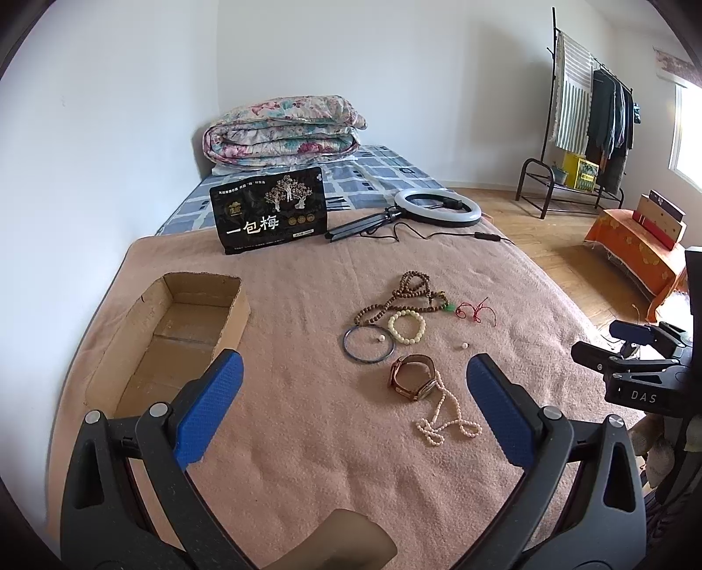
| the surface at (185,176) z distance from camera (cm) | 90.1 |
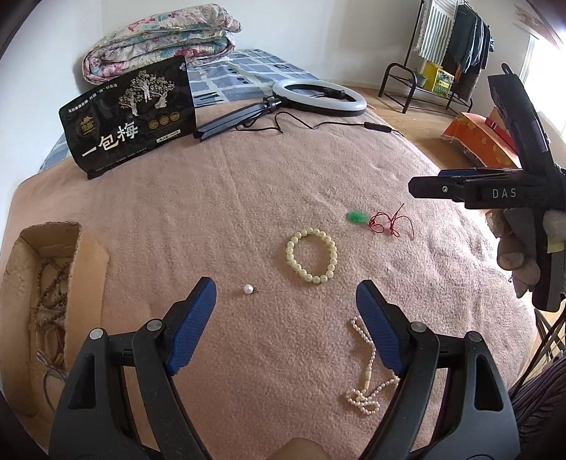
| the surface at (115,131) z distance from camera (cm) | 25.7 |
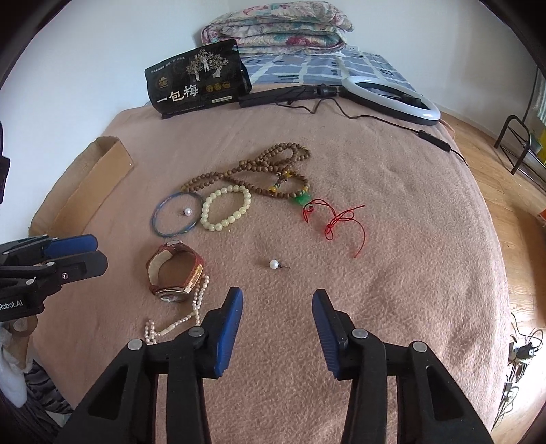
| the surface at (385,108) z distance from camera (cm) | 31.2 |
